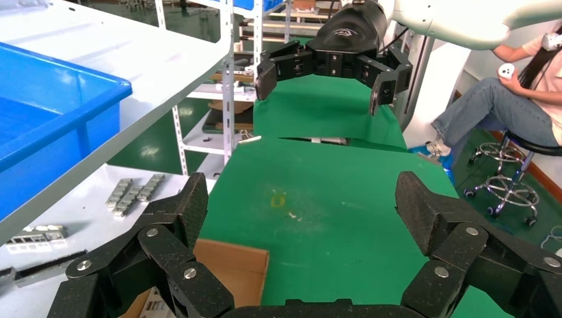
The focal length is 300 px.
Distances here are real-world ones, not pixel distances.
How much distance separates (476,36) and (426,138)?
170.5 centimetres

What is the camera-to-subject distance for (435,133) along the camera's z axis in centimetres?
206.1

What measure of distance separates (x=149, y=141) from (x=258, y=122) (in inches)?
46.46

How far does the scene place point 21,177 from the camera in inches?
9.88

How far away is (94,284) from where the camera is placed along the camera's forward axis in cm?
8.3

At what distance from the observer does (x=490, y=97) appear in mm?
1725

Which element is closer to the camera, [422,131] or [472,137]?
[422,131]

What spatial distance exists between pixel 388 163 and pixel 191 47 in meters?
0.633

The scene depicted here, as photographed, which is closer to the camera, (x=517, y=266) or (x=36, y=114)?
(x=517, y=266)

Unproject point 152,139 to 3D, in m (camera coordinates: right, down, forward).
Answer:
(-0.991, -0.148, 2.290)

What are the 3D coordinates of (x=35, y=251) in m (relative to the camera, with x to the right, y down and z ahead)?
(-0.569, 0.215, 0.681)

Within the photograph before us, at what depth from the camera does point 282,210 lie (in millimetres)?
685

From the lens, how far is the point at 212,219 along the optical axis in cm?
64.8

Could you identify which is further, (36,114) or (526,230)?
(526,230)

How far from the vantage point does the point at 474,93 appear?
5.822 feet

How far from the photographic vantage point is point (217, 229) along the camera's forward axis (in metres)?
0.625

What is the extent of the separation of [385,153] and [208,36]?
3.512 m

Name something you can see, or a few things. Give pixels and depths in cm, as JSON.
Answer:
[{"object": "seated person", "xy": [509, 96], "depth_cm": 164.3}]
